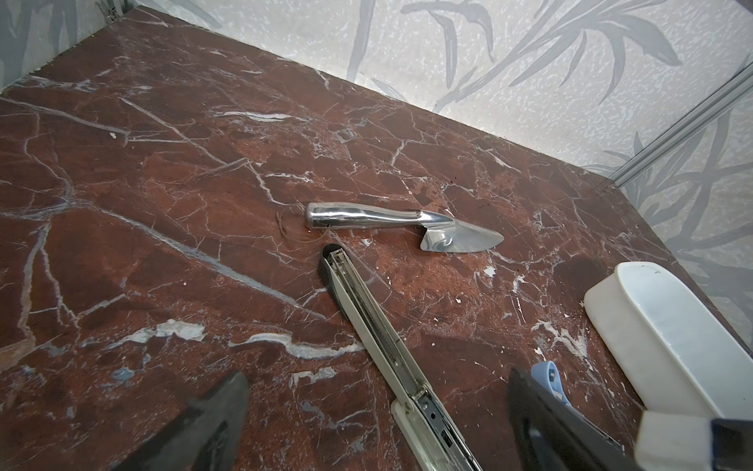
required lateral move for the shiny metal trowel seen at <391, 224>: right
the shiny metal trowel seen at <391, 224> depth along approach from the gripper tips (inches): 8.6
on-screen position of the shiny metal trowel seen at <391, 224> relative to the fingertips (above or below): above
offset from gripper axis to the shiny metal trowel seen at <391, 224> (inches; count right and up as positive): (0.9, -1.6)
